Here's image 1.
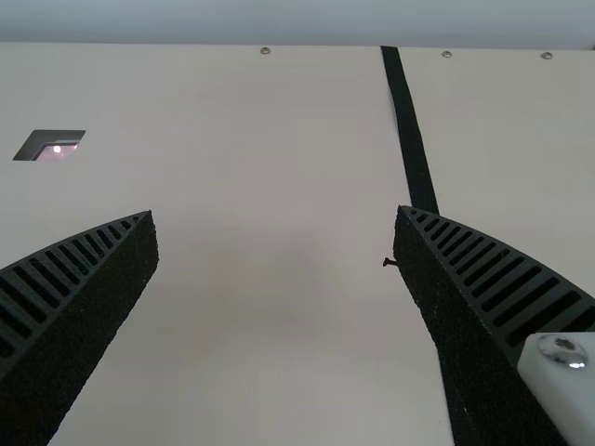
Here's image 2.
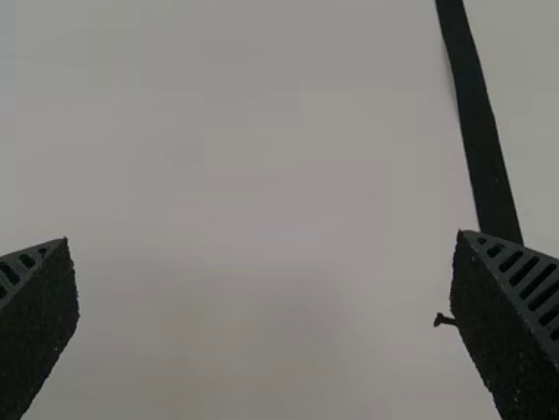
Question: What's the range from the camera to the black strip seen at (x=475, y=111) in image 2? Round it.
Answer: 42 cm.

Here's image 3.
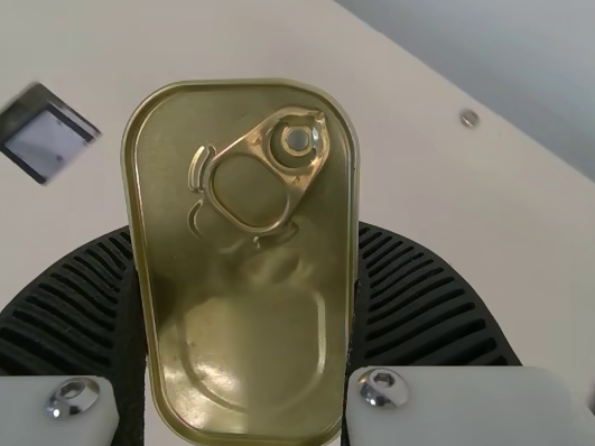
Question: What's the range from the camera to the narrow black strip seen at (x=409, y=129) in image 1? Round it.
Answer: 41 cm.

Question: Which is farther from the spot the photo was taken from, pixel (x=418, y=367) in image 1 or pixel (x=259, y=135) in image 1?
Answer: Pixel (x=259, y=135) in image 1.

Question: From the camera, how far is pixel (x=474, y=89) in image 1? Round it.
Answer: 46 cm.

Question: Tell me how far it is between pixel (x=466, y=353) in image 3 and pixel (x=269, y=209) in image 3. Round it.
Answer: 5 cm.

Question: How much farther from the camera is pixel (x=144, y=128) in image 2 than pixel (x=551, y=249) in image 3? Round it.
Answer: 11 cm.

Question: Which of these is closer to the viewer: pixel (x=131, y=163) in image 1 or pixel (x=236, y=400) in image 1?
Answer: Pixel (x=236, y=400) in image 1.

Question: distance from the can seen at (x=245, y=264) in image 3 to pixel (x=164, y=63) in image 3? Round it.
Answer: 27 cm.

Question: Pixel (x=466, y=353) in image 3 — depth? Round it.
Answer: 8 cm.

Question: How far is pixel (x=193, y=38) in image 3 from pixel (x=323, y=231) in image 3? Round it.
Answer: 28 cm.

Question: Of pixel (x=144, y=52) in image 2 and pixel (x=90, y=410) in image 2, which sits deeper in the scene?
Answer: Pixel (x=144, y=52) in image 2.

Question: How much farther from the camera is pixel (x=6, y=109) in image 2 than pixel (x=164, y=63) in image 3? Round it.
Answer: 12 cm.

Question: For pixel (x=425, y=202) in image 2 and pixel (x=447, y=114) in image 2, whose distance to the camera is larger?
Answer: Pixel (x=447, y=114) in image 2.

